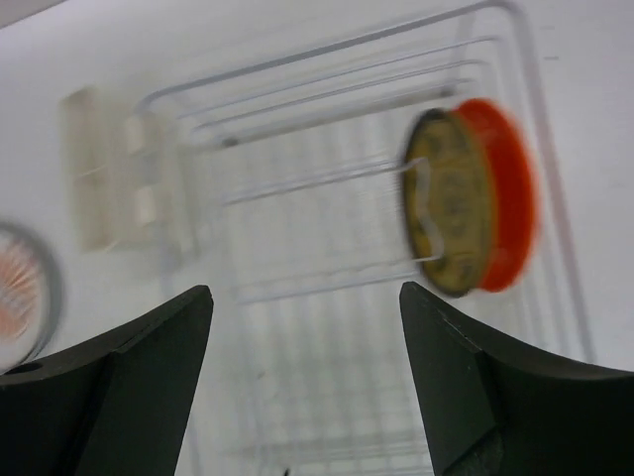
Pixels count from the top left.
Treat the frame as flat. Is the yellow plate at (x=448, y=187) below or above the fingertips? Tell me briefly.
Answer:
The yellow plate at (x=448, y=187) appears above the fingertips in the frame.
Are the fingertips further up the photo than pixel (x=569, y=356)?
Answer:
Yes.
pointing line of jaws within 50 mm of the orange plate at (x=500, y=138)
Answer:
No
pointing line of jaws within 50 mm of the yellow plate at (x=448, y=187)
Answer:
No
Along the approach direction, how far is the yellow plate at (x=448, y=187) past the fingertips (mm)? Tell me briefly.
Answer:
Something like 140 mm.
